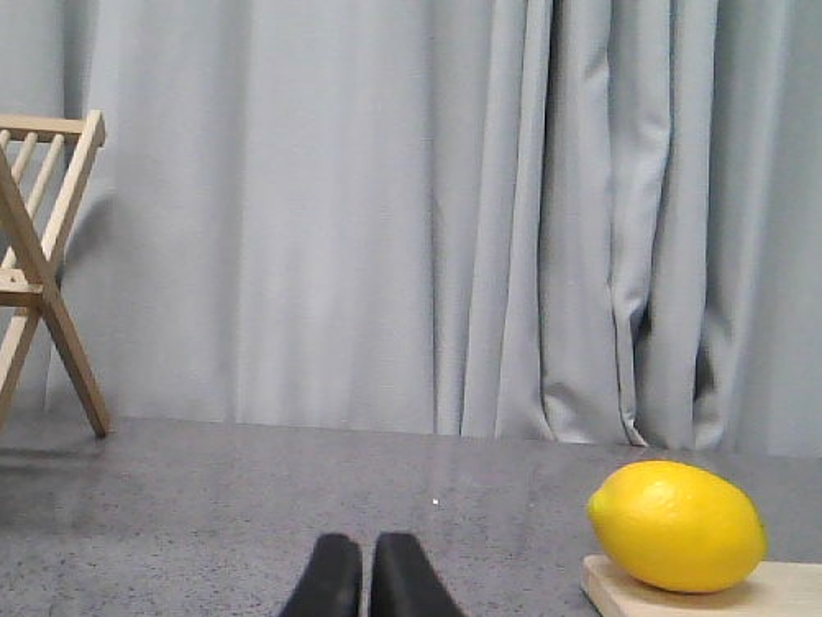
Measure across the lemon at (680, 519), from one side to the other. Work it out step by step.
True size ≈ 6.3 cm
Edge pixels: (648, 584), (705, 471)
Apparent size = sqrt((705 - 648)^2 + (584 - 471)^2) = 127 px
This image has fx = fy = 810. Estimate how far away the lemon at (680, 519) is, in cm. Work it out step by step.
Depth = focal length * true size / apparent size = 810 * 6.3 / 127 = 40.2 cm
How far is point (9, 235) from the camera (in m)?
0.489
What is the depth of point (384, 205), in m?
0.754
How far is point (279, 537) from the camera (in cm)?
50.7
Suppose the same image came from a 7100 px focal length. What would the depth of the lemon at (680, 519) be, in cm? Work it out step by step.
Depth = focal length * true size / apparent size = 7100 * 6.3 / 127 = 352.2 cm
